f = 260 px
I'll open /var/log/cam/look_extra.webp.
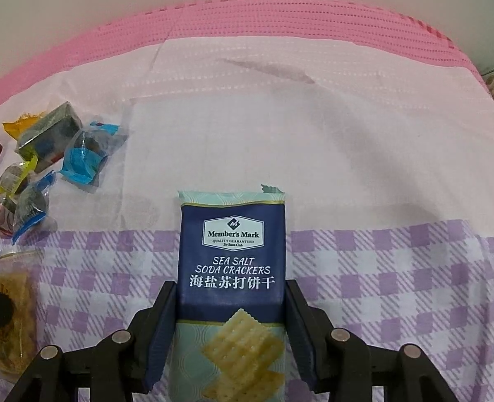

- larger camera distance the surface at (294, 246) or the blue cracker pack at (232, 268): surface at (294, 246)
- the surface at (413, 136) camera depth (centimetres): 16.4
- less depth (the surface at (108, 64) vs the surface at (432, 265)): surface at (432, 265)
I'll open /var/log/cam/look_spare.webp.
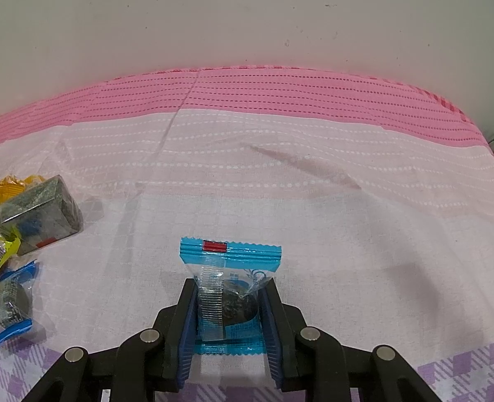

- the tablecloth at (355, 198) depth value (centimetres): 16.7
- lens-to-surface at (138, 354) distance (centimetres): 6.1
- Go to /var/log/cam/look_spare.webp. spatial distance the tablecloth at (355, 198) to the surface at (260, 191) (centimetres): 6.6
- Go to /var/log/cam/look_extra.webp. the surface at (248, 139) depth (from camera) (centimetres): 16.5
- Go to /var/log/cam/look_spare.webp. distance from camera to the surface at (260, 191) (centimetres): 17.0
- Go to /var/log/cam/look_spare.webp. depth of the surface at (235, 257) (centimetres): 10.4
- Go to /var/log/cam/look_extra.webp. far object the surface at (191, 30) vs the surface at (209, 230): surface at (191, 30)
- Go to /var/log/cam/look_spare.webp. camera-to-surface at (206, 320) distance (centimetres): 9.7
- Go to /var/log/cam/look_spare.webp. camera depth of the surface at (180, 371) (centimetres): 6.0
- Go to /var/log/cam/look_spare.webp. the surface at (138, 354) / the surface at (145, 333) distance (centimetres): 1.0
